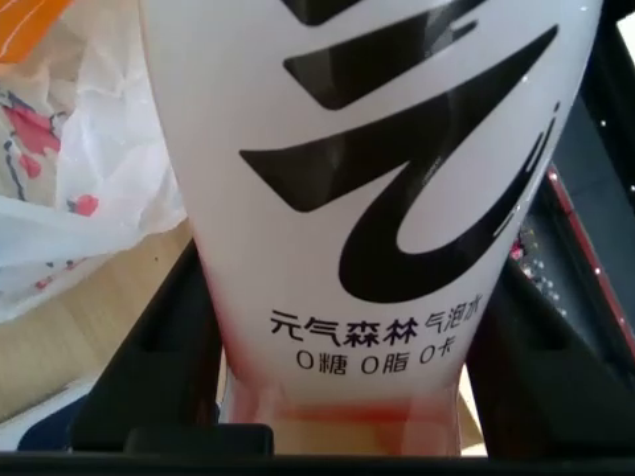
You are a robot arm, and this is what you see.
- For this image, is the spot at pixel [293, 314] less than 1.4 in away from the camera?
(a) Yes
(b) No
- b
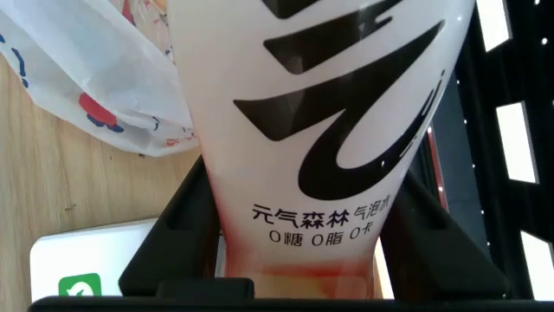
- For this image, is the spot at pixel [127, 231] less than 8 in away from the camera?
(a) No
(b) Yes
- b
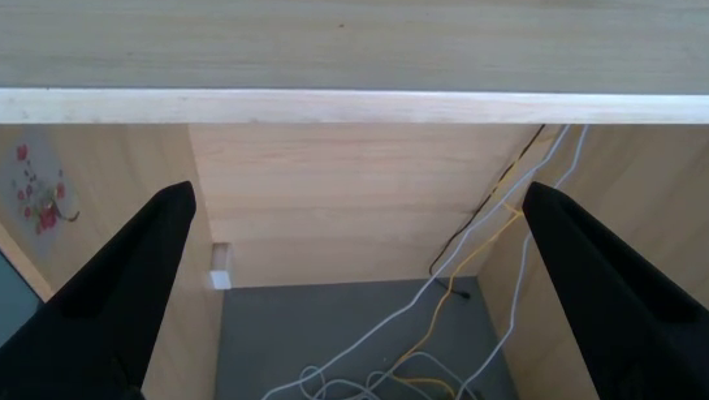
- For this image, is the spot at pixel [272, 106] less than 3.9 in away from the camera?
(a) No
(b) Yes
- a
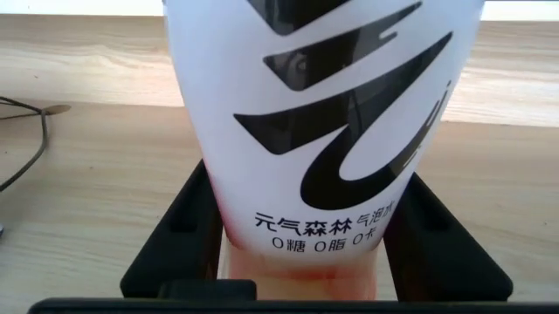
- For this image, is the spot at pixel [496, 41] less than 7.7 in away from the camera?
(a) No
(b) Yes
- a
